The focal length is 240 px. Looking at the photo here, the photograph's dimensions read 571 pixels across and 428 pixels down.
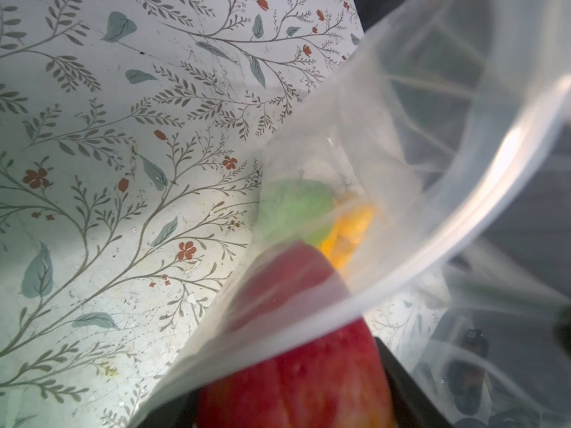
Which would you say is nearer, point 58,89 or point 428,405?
point 428,405

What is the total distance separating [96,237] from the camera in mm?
179

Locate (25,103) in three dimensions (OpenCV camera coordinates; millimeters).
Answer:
(-176, -70, 167)

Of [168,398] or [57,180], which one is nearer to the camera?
[168,398]

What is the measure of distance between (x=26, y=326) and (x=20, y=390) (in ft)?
0.114

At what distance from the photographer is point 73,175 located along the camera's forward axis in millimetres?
176

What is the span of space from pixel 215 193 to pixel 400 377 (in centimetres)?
20.2

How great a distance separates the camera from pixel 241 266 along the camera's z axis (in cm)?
23.2

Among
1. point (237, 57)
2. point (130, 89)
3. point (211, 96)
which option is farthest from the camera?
point (237, 57)

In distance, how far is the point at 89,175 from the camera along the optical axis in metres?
0.182

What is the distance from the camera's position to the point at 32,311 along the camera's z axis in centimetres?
15.7

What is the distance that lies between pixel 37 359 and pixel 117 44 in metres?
0.223

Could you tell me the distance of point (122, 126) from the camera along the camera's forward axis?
0.647 ft

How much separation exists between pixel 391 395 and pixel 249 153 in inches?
9.08

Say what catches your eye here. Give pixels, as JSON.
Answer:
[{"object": "stiffer zipper", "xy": [505, 174]}, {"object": "strawberry", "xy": [301, 370]}]

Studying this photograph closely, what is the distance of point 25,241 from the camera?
0.159 m

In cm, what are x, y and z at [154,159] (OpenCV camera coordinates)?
(-11.1, -4.3, 20.7)

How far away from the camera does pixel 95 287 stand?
17.5cm
